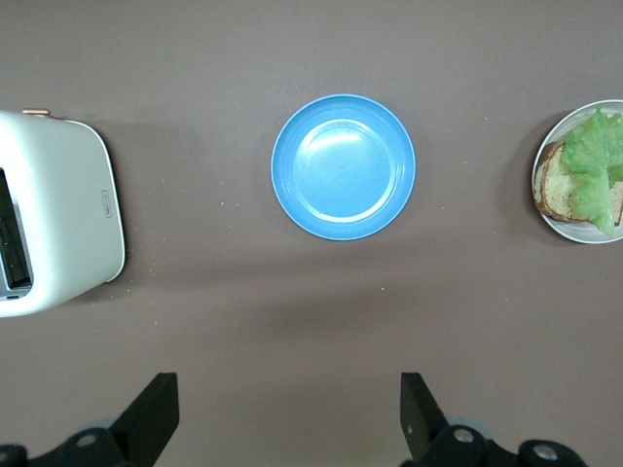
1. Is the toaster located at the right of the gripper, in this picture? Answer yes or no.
No
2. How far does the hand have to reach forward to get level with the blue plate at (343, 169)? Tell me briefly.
The blue plate: 38.2 centimetres.
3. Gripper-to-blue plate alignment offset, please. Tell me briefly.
Just 5.0 centimetres to the right and 12.5 centimetres up.
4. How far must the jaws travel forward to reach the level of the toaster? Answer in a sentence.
I'd say 25.5 centimetres.
